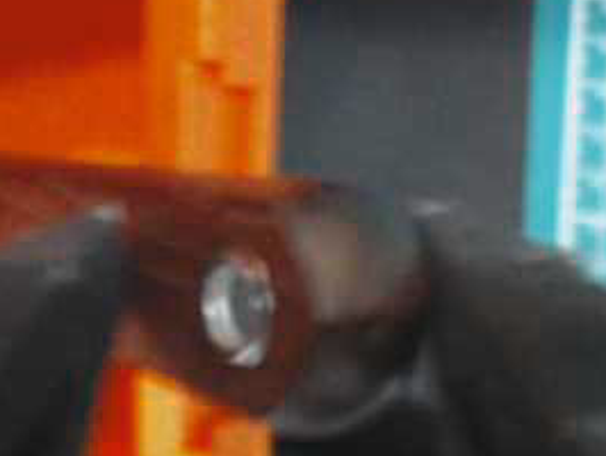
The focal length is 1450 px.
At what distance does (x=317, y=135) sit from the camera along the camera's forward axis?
1.203ft

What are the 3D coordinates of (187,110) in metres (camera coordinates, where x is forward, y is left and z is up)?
(0.189, 0.015, 0.015)

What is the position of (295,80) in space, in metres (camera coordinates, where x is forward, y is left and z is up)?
(0.370, 0.002, 0.038)

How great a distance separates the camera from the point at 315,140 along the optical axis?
367mm

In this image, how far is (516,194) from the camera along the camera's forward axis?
13.32 inches

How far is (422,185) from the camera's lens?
35.0 centimetres

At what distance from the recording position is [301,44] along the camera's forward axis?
0.37 metres

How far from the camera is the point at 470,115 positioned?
1.128ft

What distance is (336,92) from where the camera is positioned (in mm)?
364

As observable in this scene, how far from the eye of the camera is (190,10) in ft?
0.61

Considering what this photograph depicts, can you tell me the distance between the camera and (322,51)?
365 millimetres

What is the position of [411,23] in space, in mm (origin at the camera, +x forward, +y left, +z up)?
(352, -26, 50)
